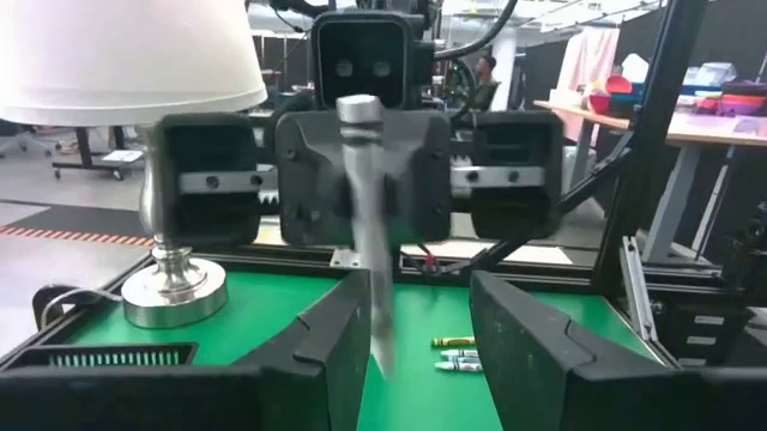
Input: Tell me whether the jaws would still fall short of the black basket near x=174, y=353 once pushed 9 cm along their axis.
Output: Yes
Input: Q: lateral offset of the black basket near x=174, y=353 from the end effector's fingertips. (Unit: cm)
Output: Left: 21.8 cm
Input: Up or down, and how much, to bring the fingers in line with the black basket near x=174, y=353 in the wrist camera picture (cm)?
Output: Down: 19.6 cm
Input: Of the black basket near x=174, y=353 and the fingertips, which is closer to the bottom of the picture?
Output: The black basket near x=174, y=353
